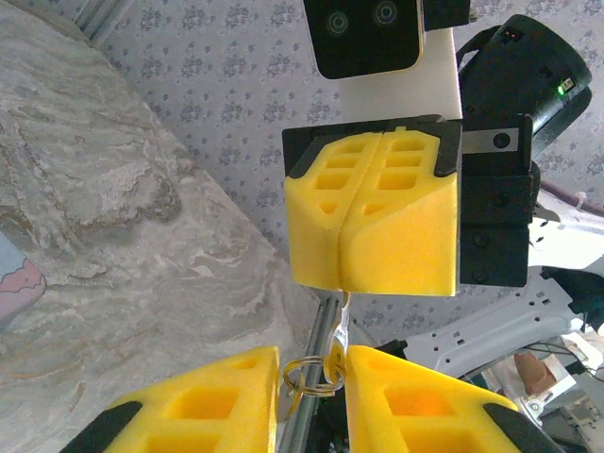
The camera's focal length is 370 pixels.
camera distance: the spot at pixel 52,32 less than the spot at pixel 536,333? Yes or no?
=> no
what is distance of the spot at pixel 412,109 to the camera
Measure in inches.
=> 6.1 inches
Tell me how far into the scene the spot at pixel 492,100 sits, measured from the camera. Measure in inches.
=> 7.6 inches
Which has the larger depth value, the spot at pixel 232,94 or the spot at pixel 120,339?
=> the spot at pixel 232,94
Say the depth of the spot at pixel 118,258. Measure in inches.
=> 15.9 inches
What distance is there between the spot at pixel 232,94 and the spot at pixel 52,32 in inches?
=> 11.9 inches
